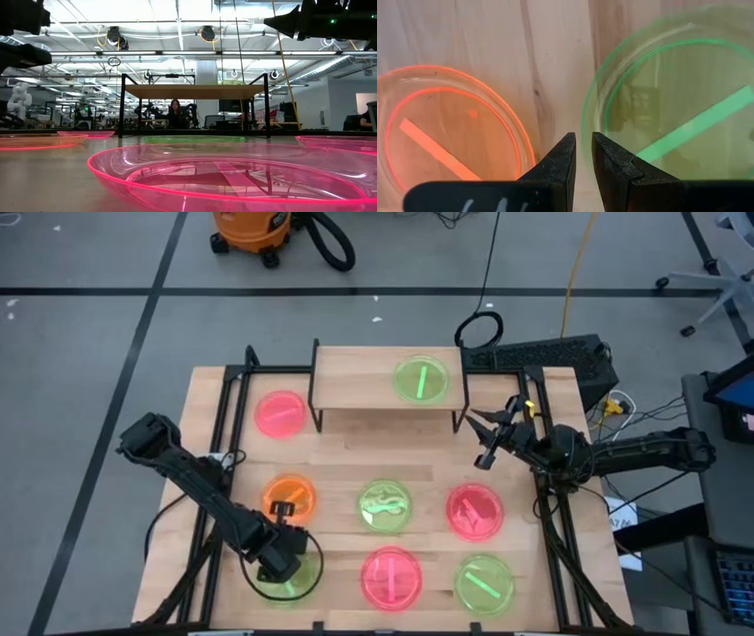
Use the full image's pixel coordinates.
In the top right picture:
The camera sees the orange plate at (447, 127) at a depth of 0.16 metres.
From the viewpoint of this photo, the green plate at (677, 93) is 0.14 metres away.
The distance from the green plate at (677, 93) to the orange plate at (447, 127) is 0.19 metres.
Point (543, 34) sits 0.14 metres from the camera.
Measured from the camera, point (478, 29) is 0.14 metres away.
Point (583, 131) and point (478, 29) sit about 0.11 metres from each other.
